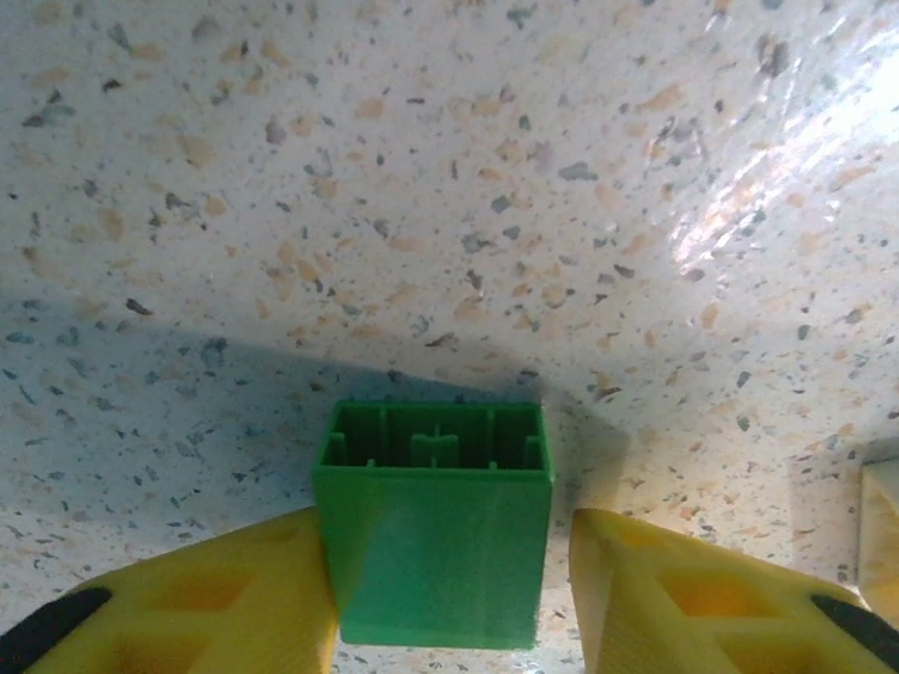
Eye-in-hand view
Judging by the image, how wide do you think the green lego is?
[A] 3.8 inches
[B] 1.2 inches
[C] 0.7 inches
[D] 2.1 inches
[B] 1.2 inches
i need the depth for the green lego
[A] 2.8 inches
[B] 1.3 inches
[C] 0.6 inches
[A] 2.8 inches
